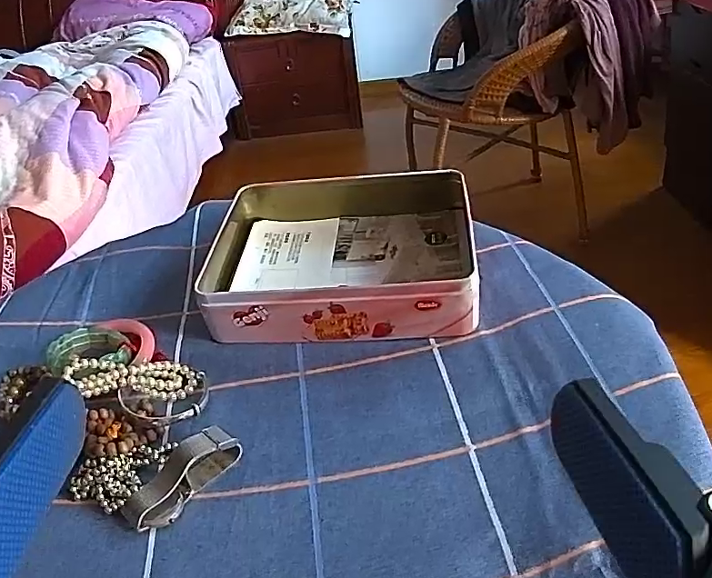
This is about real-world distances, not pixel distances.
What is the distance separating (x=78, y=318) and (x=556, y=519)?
38.3cm

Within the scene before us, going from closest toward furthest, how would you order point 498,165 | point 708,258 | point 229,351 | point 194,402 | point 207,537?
point 207,537 < point 194,402 < point 229,351 < point 708,258 < point 498,165

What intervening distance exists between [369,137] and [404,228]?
1733mm

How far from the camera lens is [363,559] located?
0.842 ft

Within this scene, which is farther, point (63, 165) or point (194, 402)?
point (63, 165)

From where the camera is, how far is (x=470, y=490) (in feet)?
0.925

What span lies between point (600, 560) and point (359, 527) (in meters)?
0.123

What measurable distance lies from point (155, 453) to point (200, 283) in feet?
0.420

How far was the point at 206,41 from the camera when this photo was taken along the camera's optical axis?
1.933 m

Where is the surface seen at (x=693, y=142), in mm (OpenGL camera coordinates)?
(995, 393, -1378)

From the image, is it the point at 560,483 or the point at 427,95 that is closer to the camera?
the point at 560,483

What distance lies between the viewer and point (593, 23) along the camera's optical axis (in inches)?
38.01

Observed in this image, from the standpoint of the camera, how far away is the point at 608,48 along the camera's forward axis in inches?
39.10

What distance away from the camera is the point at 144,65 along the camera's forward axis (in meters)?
1.417

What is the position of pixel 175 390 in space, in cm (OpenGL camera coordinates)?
(-11.9, -7.0, -35.9)

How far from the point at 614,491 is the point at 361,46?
8.313 feet

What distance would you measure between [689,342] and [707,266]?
1.046 ft

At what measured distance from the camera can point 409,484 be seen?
0.292m

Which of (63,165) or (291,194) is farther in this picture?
(63,165)

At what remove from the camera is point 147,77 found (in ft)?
4.534

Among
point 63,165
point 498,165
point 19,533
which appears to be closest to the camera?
point 19,533

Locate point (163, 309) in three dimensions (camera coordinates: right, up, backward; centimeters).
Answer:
(-15.6, -1.9, -43.7)

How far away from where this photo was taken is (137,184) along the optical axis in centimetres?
116.8
